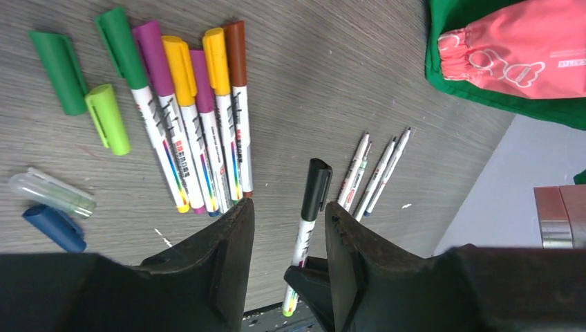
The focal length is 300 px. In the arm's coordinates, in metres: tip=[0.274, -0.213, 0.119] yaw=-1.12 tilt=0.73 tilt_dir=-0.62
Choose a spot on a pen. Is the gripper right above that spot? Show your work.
Pen: pixel (320, 169)
Going straight down, the gripper lands at: (208, 139)
Offset right in the picture: about 0.031 m
Offset up in the picture: about 0.003 m
Picture right, in the arm's axes = (cos(yaw), sin(yaw)) = (cos(-1.12), sin(-1.12)) = (0.436, -0.900)
Picture up, in the arm's axes = (-sin(yaw), cos(yaw)) = (0.900, 0.436)
Move = offset right * picture right + offset up * picture up = 0.031 * (0.436, -0.900) + 0.003 * (0.900, 0.436) = (0.016, -0.027) m
Target = tip + move = (0.274, -0.213) + (0.016, -0.027) = (0.290, -0.240) m
Distance to move = sqrt(0.016^2 + (-0.027)^2) = 0.031 m
Lined up (within 0.02 m)? 0.031 >= 0.02, so no
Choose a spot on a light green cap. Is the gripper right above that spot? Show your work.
Light green cap: pixel (100, 98)
Going straight down, the gripper lands at: (208, 139)
Offset right in the picture: about -0.056 m
Offset up in the picture: about 0.042 m
Picture right, in the arm's axes = (cos(yaw), sin(yaw)) = (cos(-1.12), sin(-1.12)) = (0.436, -0.900)
Picture up, in the arm's axes = (-sin(yaw), cos(yaw)) = (0.900, 0.436)
Move = offset right * picture right + offset up * picture up = -0.056 * (0.436, -0.900) + 0.042 * (0.900, 0.436) = (0.013, 0.069) m
Target = tip + move = (0.274, -0.213) + (0.013, 0.069) = (0.287, -0.144) m
Distance to move = sqrt(0.013^2 + 0.069^2) = 0.070 m
Lined up (within 0.02 m)? 0.070 >= 0.02, so no
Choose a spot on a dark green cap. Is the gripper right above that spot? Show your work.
Dark green cap: pixel (54, 46)
Going straight down, the gripper lands at: (208, 139)
Offset right in the picture: about -0.068 m
Offset up in the picture: about 0.069 m
Picture right, in the arm's axes = (cos(yaw), sin(yaw)) = (cos(-1.12), sin(-1.12)) = (0.436, -0.900)
Picture up, in the arm's axes = (-sin(yaw), cos(yaw)) = (0.900, 0.436)
Move = offset right * picture right + offset up * picture up = -0.068 * (0.436, -0.900) + 0.069 * (0.900, 0.436) = (0.032, 0.091) m
Target = tip + move = (0.274, -0.213) + (0.032, 0.091) = (0.306, -0.122) m
Distance to move = sqrt(0.032^2 + 0.091^2) = 0.096 m
Lined up (within 0.02 m)? 0.096 >= 0.02, so no
